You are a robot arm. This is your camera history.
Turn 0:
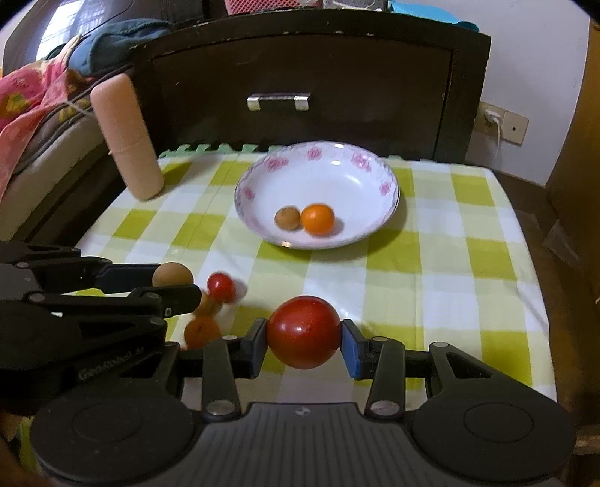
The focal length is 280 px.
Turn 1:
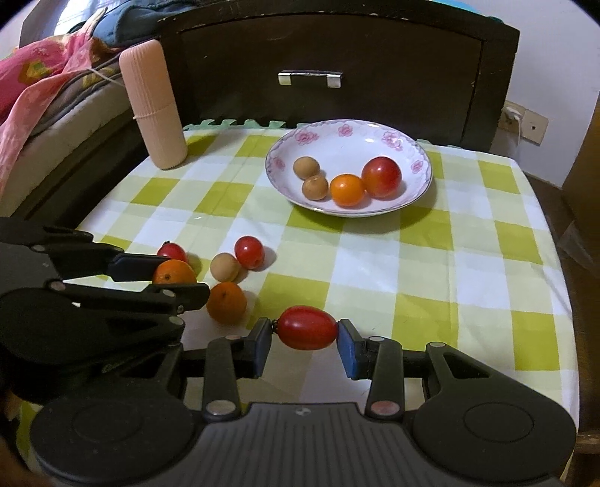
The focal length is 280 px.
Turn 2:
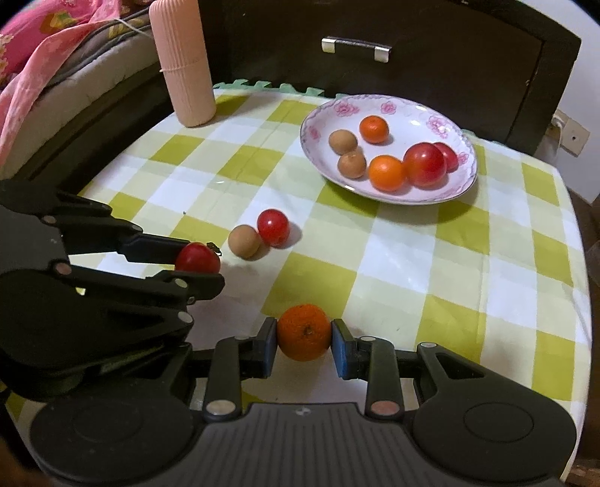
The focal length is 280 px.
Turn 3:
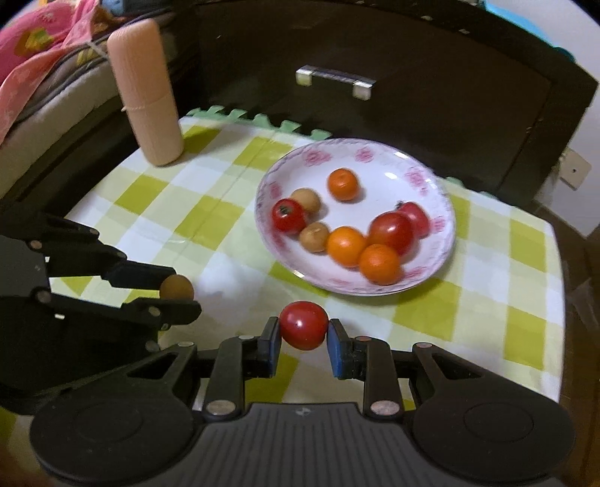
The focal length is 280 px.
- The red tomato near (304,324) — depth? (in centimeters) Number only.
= 14.2
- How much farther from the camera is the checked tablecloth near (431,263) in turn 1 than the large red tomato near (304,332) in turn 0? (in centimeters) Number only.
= 11.4
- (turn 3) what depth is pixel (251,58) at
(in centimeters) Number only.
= 29.6
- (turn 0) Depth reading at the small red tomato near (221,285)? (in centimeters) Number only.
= 24.4
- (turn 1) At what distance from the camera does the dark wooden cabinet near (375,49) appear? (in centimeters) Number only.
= 27.7
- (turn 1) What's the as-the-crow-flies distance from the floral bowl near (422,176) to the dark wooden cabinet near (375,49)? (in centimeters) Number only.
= 18.9
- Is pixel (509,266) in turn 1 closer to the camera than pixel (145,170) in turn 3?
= Yep.
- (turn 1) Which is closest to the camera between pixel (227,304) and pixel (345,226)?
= pixel (227,304)
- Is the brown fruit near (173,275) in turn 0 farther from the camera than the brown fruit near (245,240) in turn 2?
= Nope.
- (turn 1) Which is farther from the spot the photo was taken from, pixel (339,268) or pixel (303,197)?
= pixel (303,197)
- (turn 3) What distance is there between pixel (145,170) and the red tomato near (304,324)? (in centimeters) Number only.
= 31.0
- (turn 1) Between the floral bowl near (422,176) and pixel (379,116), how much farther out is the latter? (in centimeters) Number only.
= 8.7
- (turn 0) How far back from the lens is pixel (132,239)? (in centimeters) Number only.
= 31.8
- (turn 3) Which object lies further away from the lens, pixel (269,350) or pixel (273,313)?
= pixel (273,313)
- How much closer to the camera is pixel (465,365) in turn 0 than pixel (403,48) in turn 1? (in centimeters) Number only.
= 19.0
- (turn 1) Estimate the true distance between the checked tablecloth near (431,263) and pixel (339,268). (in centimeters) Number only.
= 8.6
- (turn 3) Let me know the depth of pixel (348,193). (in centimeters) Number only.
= 26.0
